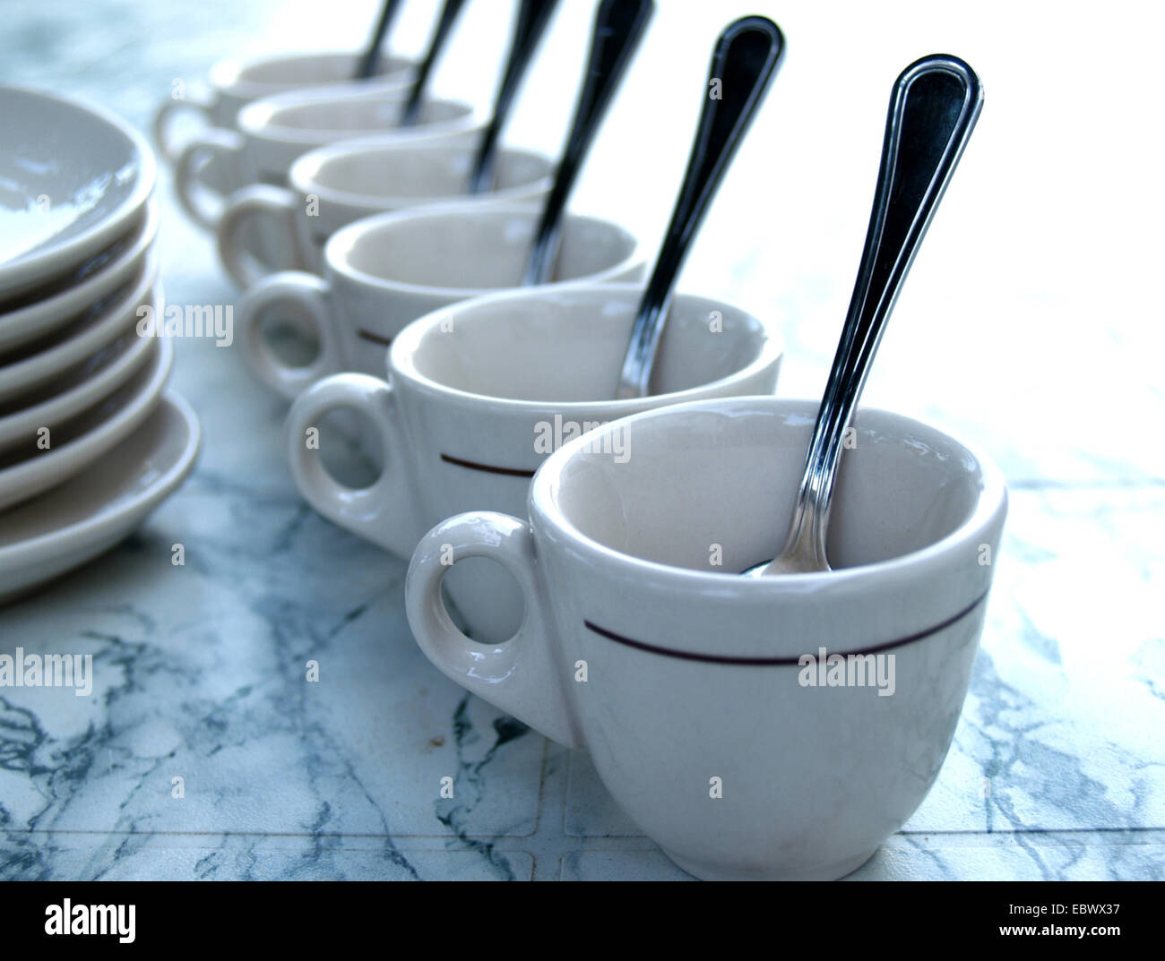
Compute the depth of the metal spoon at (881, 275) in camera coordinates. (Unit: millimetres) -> About 302 millimetres
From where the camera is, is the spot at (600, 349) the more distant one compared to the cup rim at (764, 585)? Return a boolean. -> True
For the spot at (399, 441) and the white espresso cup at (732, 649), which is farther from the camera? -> The spot at (399, 441)
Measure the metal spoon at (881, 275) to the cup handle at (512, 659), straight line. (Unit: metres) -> About 0.079 metres
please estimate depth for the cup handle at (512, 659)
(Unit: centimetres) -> About 29.7 centimetres
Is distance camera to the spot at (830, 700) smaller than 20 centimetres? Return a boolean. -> False
